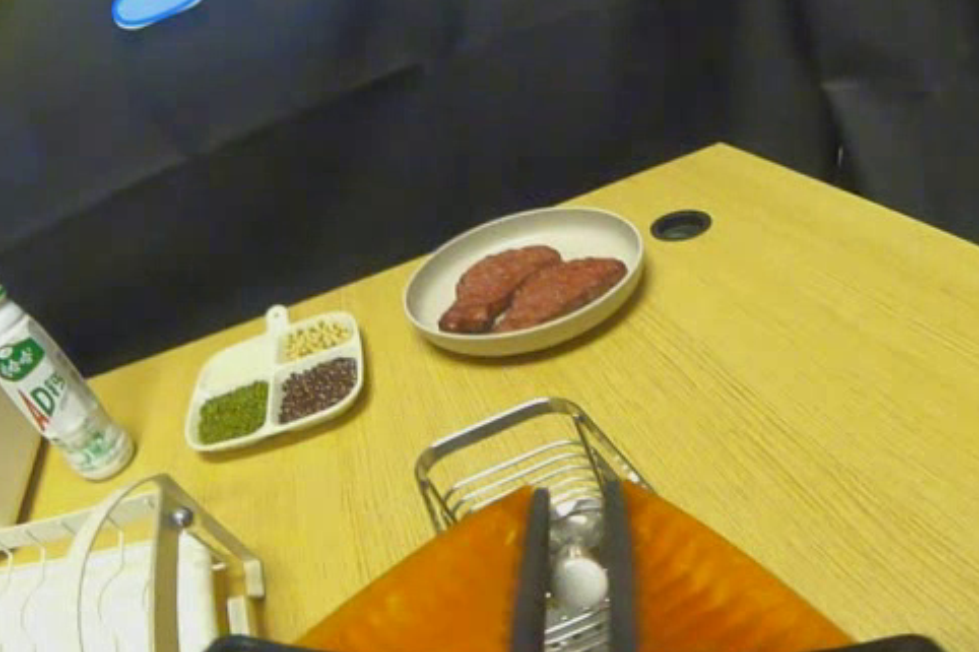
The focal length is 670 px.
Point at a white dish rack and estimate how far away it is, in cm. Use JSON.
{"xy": [110, 618], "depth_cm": 24.1}
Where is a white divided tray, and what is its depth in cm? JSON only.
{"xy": [254, 360], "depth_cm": 49.2}
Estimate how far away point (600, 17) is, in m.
0.82
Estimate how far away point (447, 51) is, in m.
0.75
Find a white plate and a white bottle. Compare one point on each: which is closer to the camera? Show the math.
White plate: at (590, 232), depth ≈ 54.4 cm
White bottle: at (39, 374), depth ≈ 33.8 cm
Depths: 33.8 < 54.4
Answer: white bottle
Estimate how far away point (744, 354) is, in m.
0.38
